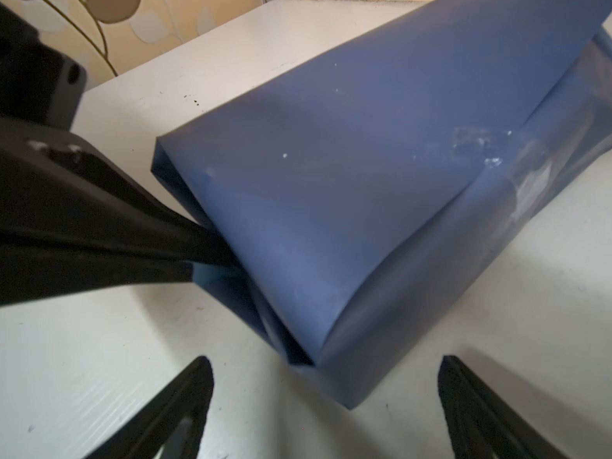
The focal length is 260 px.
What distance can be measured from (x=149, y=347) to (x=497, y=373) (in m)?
0.17

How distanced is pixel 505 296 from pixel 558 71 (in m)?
0.09

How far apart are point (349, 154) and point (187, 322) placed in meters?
0.13

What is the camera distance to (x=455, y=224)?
7.7cm

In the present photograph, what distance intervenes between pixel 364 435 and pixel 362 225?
8.4 cm

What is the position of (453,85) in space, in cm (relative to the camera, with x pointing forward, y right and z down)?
(10.0, 6.0, -5.5)

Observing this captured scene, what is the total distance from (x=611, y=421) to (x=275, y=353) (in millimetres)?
135

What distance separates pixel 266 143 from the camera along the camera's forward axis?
10.7 cm

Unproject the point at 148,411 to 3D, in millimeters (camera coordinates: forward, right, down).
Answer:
(70, -39, 42)

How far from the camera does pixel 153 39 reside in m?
0.55

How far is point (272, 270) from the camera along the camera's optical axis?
7.9 centimetres

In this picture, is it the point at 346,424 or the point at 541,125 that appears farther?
the point at 346,424

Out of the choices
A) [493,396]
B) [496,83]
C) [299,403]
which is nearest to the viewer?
[493,396]

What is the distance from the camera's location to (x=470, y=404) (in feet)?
0.23

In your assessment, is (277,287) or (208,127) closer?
(277,287)

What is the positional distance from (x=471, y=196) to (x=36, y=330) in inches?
9.81

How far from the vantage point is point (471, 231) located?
8.2cm

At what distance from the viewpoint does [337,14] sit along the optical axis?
45.7 centimetres

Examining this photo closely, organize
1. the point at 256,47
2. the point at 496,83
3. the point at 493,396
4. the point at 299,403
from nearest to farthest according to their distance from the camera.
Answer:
1. the point at 493,396
2. the point at 496,83
3. the point at 299,403
4. the point at 256,47

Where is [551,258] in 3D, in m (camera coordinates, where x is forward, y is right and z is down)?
(0.127, 0.128, 0.014)

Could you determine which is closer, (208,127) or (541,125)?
(541,125)

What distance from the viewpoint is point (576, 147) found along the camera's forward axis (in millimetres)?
100

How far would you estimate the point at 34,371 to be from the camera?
0.16 metres
